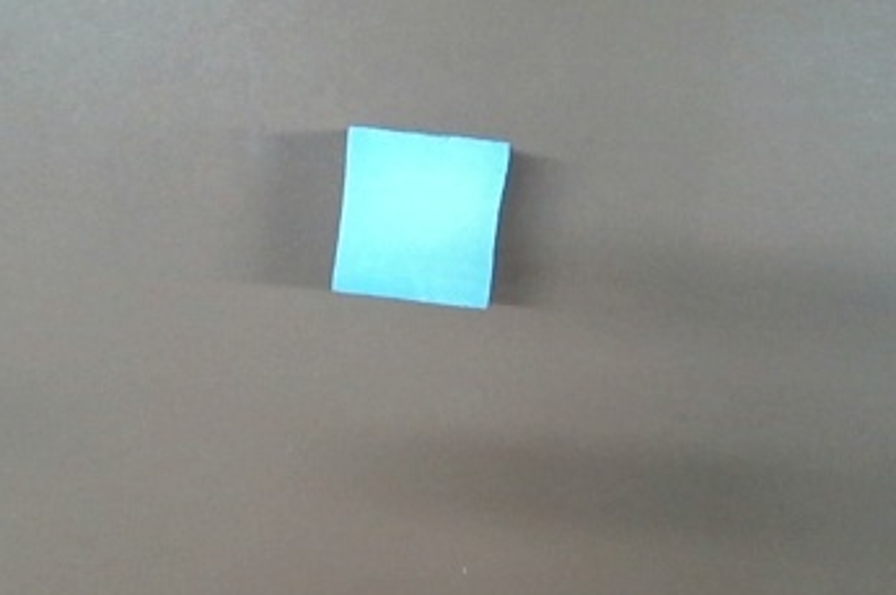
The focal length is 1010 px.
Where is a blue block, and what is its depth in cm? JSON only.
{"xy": [423, 195], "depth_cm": 36.5}
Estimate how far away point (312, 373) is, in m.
0.440
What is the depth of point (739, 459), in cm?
44.3
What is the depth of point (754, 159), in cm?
41.6
